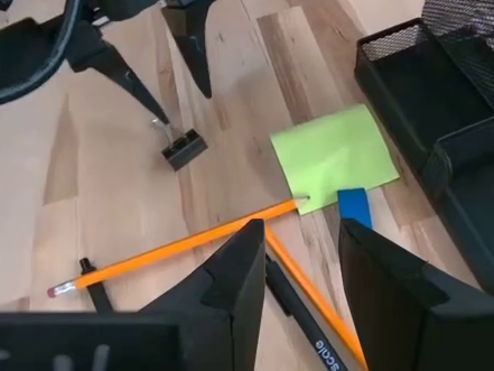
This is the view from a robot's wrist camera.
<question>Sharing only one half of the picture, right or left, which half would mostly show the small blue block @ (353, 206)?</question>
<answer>right</answer>
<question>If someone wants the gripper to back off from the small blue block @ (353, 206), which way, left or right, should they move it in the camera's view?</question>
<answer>left</answer>
